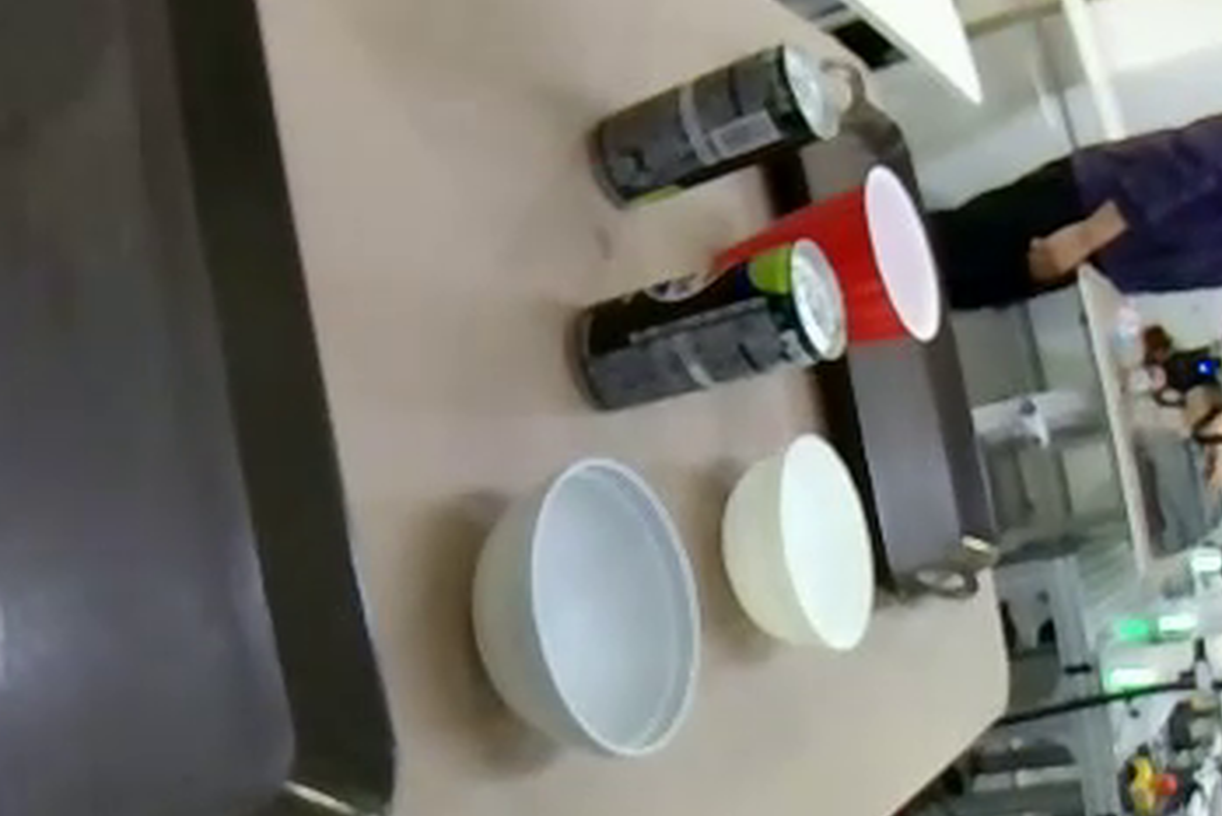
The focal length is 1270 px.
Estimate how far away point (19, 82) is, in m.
0.33
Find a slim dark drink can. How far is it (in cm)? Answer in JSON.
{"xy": [765, 313], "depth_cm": 51.3}
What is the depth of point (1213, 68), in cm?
342.3
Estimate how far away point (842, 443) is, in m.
0.83
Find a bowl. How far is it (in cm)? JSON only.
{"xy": [582, 593], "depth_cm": 51.7}
